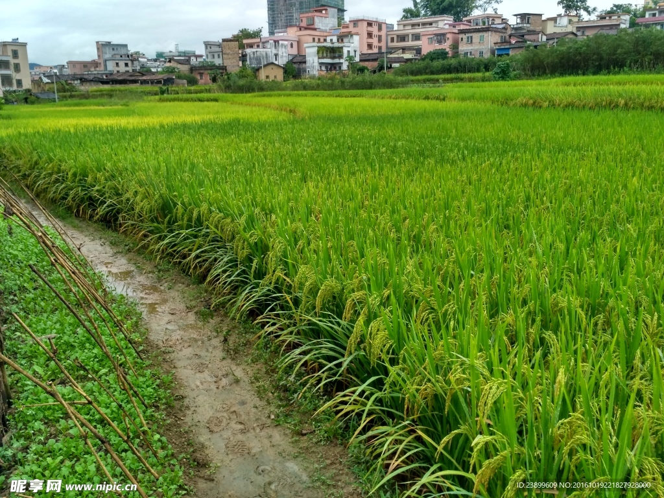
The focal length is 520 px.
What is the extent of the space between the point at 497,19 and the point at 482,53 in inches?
354

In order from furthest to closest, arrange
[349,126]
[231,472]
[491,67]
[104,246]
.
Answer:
[491,67] > [349,126] > [104,246] > [231,472]

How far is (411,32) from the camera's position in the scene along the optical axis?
57.4 metres

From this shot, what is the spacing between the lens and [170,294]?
15.0ft

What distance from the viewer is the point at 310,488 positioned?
234 centimetres

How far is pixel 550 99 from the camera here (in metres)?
13.0

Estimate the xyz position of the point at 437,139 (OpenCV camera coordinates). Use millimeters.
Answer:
(1558, -1616, 7734)

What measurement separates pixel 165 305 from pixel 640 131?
692 cm

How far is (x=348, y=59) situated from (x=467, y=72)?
721 inches

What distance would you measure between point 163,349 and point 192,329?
36cm

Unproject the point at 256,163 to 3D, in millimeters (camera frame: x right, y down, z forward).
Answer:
(-895, -1010, 6195)

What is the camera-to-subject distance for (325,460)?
2.48 meters

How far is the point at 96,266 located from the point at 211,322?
198 centimetres

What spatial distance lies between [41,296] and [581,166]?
5.10 metres

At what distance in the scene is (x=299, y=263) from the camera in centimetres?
335

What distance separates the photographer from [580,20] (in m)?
53.8

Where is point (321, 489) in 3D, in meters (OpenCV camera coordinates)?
(-0.04, 1.07, 2.32)

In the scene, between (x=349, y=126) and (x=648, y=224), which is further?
(x=349, y=126)

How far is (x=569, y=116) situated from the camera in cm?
998

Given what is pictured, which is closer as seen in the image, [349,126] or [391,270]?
[391,270]

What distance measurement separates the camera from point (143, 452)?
246cm

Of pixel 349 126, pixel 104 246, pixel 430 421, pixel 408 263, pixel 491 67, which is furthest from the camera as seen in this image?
pixel 491 67

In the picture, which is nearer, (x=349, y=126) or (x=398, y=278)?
(x=398, y=278)
